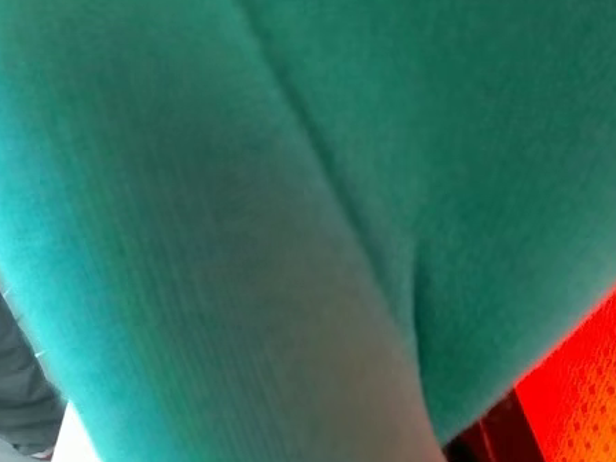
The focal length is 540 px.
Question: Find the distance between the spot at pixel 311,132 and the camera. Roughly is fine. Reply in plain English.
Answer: 6 centimetres or so.

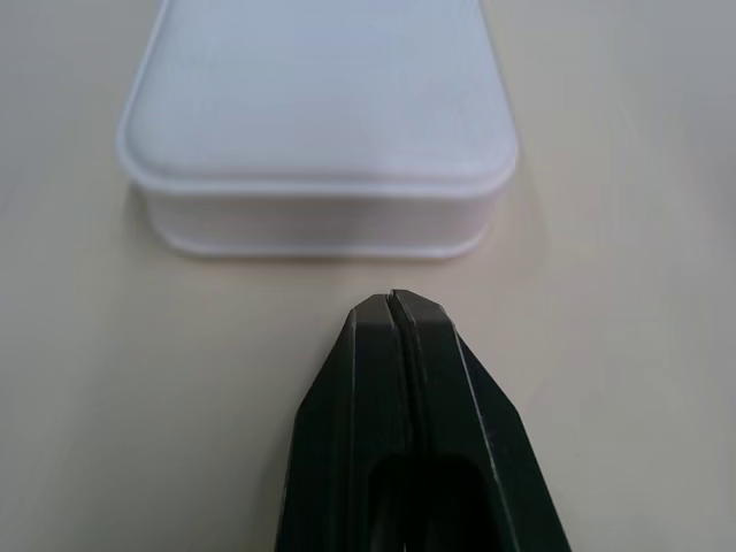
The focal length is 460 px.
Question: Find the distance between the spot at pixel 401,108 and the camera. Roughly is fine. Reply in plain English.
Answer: 10 centimetres or so.

